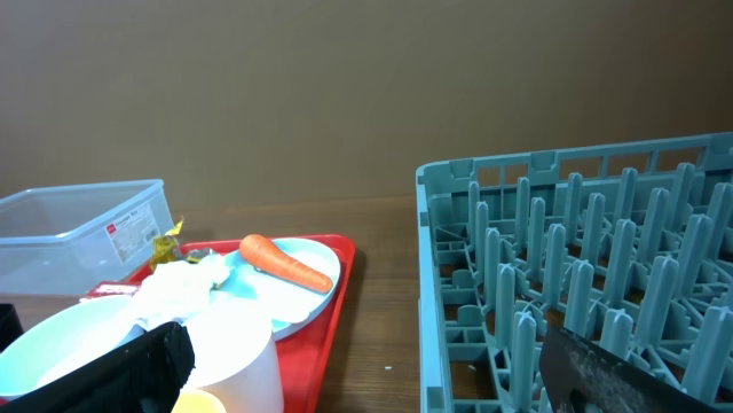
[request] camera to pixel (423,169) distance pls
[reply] The camera is 44.8 cm from pixel (423,169).
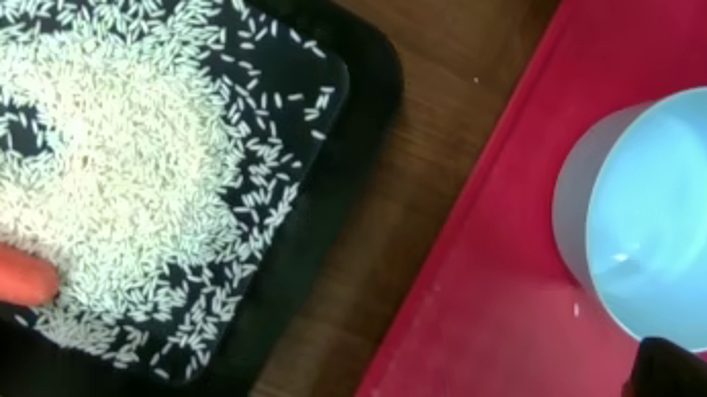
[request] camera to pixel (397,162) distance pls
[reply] The camera is 31.0 cm from pixel (397,162).
